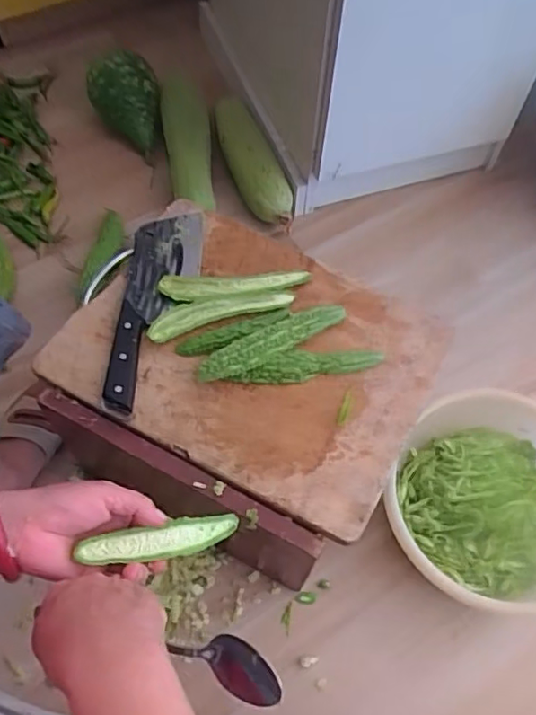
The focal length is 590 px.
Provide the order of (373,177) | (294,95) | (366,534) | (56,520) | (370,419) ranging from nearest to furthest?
1. (56,520)
2. (370,419)
3. (366,534)
4. (373,177)
5. (294,95)

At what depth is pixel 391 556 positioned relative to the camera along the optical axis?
769mm

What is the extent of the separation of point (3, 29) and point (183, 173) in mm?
490

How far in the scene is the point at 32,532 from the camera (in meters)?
0.41

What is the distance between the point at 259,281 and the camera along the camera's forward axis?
0.70 metres

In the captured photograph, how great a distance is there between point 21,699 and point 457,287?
87.0cm

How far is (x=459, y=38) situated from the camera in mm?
984

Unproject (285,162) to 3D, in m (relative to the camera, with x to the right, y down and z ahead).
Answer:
(0.030, -0.327, 1.020)

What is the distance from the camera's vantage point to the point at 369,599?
0.75 metres

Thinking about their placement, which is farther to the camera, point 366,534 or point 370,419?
point 366,534

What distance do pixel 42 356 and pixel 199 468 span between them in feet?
0.72

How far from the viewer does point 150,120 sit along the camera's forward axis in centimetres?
109.3

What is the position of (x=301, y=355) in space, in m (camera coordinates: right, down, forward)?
(0.037, -0.002, 0.650)

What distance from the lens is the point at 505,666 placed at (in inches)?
28.18

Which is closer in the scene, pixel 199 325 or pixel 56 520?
pixel 56 520

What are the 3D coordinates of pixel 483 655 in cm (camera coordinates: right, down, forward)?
(27.8, 38.3, 72.4)

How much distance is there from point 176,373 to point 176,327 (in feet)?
0.17

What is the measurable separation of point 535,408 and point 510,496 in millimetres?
128

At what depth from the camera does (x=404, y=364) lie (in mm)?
662

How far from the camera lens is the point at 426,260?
1018mm

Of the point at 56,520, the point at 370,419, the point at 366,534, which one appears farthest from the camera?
the point at 366,534

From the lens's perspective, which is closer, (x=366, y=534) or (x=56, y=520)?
(x=56, y=520)

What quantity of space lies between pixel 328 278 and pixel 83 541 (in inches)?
16.53
